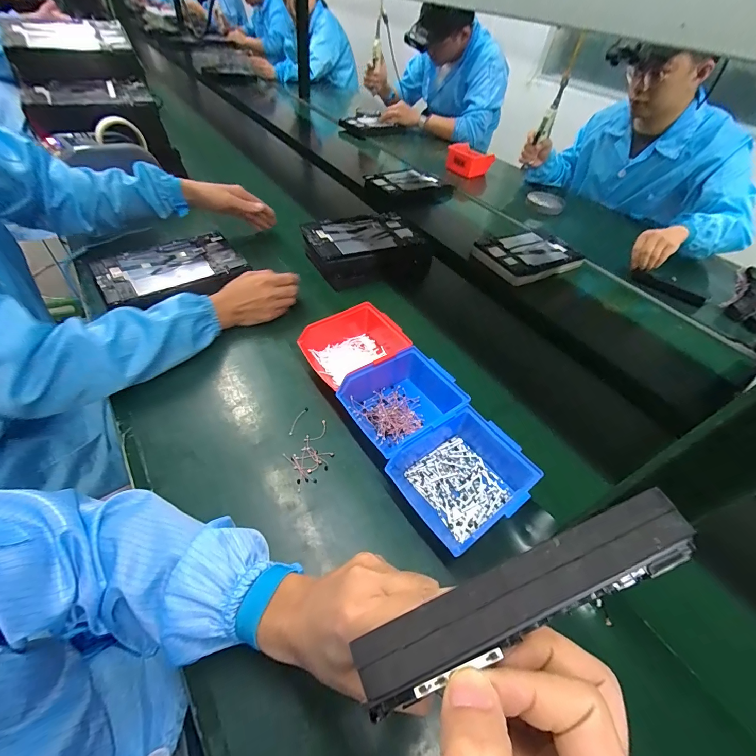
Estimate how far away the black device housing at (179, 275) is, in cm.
66.9
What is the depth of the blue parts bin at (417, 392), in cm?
48.8
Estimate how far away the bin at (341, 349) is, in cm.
55.3
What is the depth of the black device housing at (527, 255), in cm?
87.0
